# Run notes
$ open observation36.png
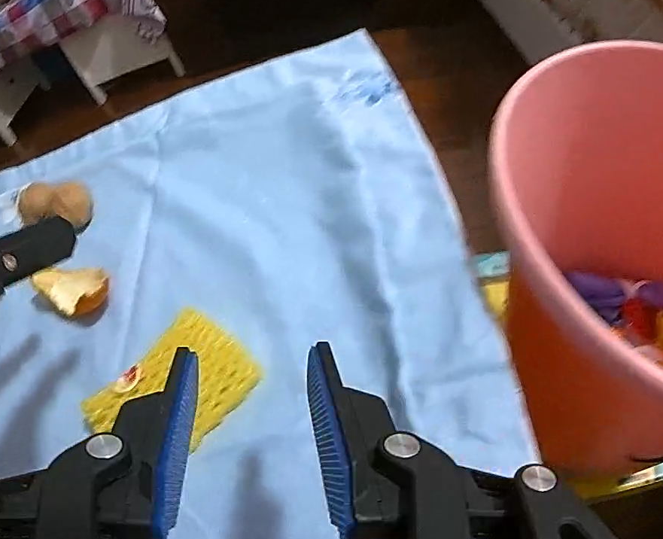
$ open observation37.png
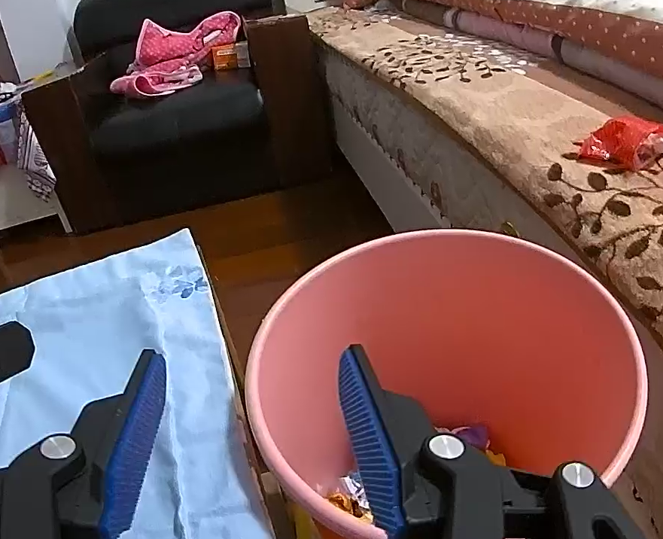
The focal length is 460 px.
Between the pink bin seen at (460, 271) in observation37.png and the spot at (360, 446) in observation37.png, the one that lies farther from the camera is the pink bin seen at (460, 271) in observation37.png.
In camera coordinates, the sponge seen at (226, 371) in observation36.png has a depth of one hundred ninety-five millimetres.
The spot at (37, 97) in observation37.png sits one thousand one hundred nineteen millimetres from the camera.
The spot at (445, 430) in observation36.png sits one hundred sixty millimetres from the camera.
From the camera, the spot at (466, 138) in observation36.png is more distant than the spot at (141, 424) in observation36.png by eight hundred seventy-six millimetres.
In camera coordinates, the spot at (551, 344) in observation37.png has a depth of two hundred ninety-eight millimetres.
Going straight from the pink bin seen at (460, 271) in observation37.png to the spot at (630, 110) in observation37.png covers three hundred ninety-four millimetres.
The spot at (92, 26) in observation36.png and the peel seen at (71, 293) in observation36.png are one thousand four hundred thirty-seven millimetres apart.
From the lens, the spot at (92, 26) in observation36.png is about one thousand two hundred forty millimetres away.
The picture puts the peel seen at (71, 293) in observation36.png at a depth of two hundred forty-two millimetres.
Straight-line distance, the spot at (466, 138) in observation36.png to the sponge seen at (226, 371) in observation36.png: nine hundred four millimetres.
